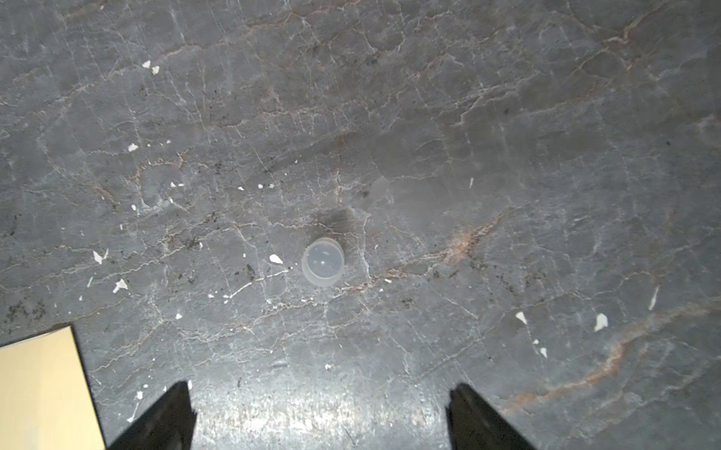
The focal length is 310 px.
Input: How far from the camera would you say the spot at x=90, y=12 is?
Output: Roughly 7.5 in.
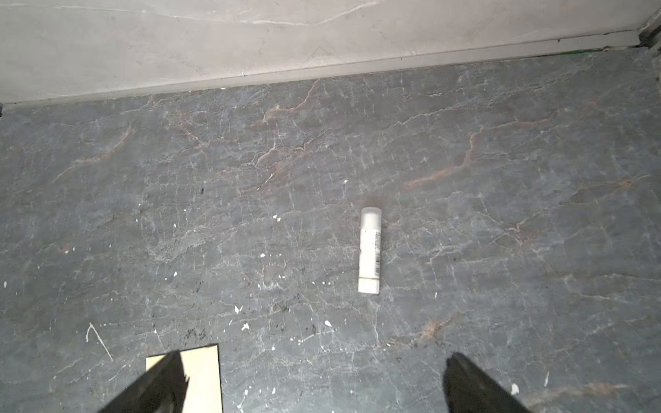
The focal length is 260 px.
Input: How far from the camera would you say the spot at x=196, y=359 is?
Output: Roughly 13.4 in.
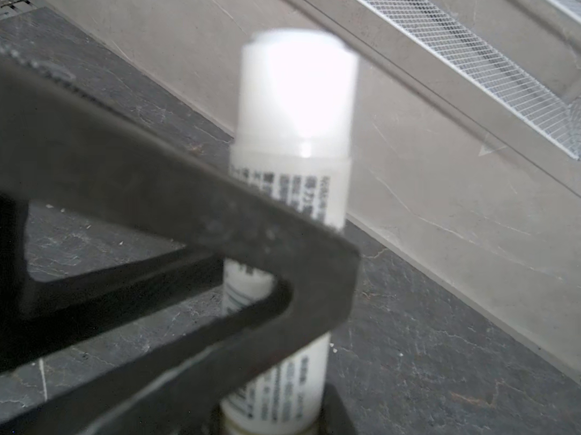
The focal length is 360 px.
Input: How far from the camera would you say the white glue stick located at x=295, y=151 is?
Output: Roughly 2.5 in.
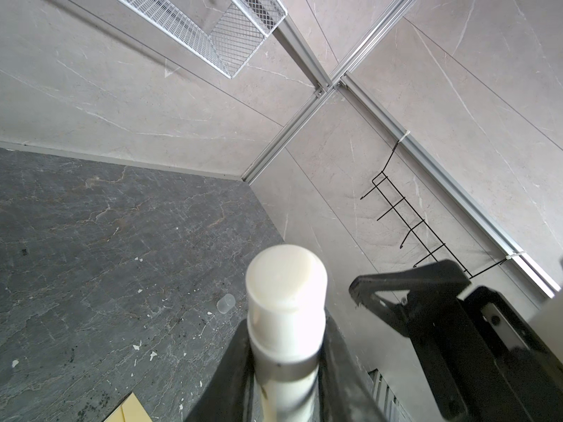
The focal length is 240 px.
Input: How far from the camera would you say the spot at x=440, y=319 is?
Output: Roughly 6.8 in.
